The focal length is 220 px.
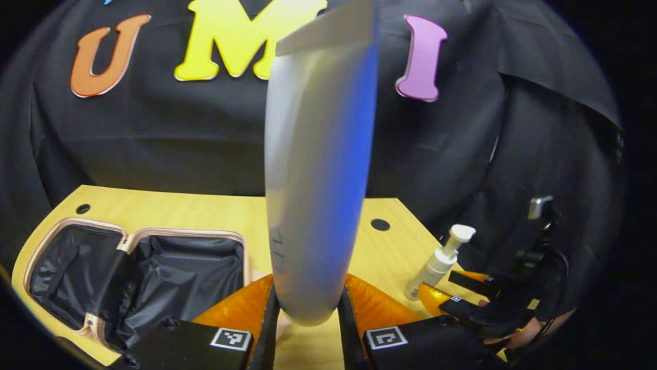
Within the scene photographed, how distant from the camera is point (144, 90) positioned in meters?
0.35

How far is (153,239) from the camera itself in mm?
289

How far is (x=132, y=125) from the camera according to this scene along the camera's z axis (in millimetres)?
379

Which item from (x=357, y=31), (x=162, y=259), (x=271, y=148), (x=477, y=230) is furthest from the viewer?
(x=477, y=230)

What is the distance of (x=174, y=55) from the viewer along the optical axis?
33.4 cm

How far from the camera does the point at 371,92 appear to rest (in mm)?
57

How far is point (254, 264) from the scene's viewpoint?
36.2 centimetres

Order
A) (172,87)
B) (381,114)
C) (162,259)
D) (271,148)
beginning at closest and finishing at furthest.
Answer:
(271,148), (162,259), (172,87), (381,114)

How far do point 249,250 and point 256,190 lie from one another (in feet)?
0.76

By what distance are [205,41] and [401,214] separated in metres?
0.73

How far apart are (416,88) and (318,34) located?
578mm

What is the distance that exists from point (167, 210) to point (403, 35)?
80.1cm

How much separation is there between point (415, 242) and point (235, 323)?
491 millimetres

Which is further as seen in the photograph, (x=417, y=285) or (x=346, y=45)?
(x=417, y=285)

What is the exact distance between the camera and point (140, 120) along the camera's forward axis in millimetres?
381

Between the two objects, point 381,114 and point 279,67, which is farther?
point 381,114

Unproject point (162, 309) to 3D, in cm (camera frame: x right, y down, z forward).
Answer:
(-23.9, 21.2, 20.0)

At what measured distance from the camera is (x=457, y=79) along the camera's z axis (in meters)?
0.52

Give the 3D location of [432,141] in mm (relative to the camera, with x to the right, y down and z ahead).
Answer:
(324, -150, 613)

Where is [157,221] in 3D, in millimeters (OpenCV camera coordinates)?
(-394, 99, 389)

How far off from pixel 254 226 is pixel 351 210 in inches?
17.36

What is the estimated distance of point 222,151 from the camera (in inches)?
19.30

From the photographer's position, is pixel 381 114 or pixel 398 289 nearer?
pixel 398 289
